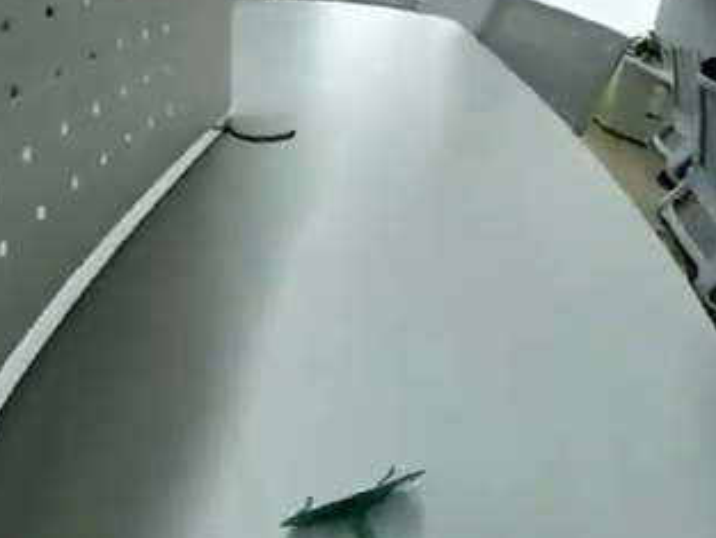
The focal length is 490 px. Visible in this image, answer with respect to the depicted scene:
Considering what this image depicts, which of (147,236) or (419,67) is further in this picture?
(419,67)

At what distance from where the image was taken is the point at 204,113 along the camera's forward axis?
0.324 metres

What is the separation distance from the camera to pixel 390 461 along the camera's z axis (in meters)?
0.151

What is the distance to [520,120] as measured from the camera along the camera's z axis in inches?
20.61

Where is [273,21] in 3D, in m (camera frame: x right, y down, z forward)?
(-0.164, -0.547, 0.949)

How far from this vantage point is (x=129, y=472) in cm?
13.2

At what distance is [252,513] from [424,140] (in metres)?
0.338

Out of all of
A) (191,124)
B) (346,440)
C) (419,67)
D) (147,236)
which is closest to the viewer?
(346,440)

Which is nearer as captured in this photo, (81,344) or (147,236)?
(81,344)

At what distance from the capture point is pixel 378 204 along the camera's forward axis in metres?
0.292

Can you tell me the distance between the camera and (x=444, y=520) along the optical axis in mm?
136

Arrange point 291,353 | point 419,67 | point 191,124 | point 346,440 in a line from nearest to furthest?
point 346,440
point 291,353
point 191,124
point 419,67

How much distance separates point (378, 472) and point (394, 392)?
3.6 centimetres

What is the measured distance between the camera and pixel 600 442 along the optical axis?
0.557ft

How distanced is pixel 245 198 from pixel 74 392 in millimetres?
158

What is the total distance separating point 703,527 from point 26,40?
31.7 centimetres

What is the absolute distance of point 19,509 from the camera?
0.365ft

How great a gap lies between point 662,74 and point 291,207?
4418mm

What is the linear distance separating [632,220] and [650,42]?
4.759 meters

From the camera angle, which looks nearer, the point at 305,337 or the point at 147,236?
the point at 305,337

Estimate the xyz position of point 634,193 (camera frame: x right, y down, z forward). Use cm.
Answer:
(175.6, -55.5, 271.1)

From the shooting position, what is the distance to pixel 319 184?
30.6 centimetres

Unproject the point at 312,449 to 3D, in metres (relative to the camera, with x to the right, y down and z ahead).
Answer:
(-0.015, 0.059, 0.151)
